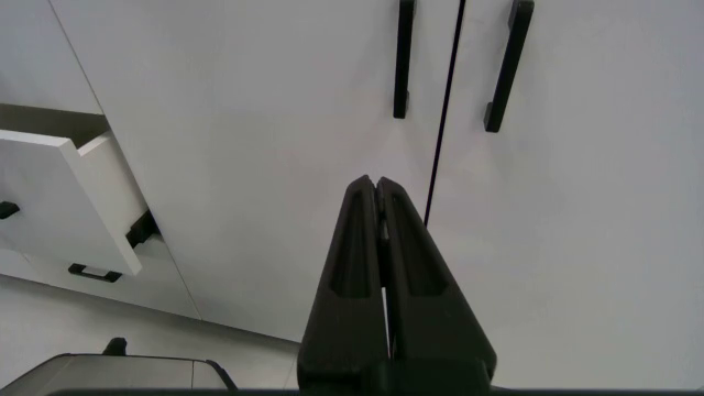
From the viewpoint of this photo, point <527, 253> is 41.3 cm away.
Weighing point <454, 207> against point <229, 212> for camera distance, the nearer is point <454, 207>.
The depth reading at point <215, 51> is 34.3 cm.
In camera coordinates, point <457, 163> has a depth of 36.2 cm.
